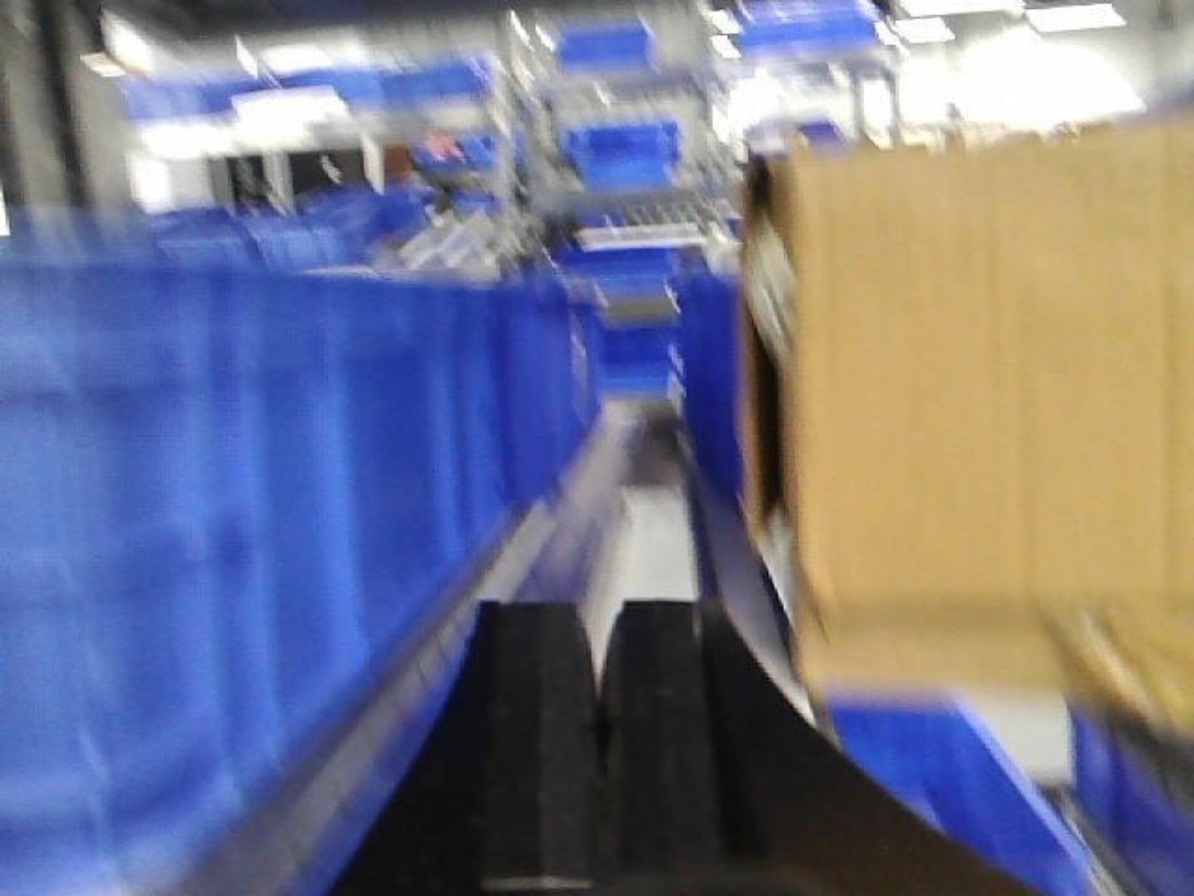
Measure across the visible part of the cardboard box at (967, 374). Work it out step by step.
Actual span ≈ 16.8 cm
Opposite edges: (967, 154), (967, 682)
Apparent span = 682 − 154 = 528 px
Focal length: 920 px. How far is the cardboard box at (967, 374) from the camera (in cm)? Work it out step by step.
Distance from the camera = focal length × actual span / apparent span = 920 × 16.8 / 528 = 29.3 cm
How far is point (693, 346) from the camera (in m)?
0.642
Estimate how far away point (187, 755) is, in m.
0.246
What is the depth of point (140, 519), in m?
0.229
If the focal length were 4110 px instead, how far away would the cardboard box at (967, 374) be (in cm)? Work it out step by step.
Distance from the camera = focal length × actual span / apparent span = 4110 × 16.8 / 528 = 130.8 cm
